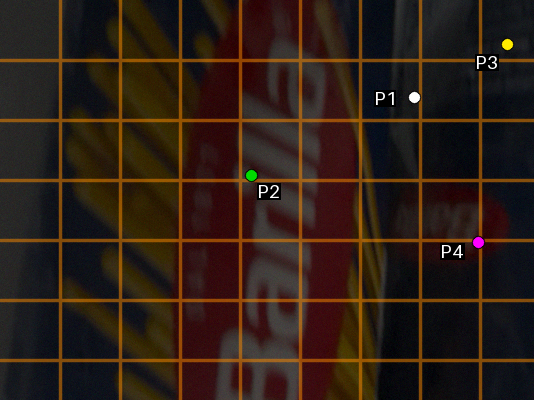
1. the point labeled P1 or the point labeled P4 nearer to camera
point labeled P4
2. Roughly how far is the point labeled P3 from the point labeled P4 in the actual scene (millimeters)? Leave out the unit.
36
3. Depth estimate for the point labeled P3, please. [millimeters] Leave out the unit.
103
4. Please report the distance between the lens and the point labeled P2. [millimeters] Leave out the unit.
89
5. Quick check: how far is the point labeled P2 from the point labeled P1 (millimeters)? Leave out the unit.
58
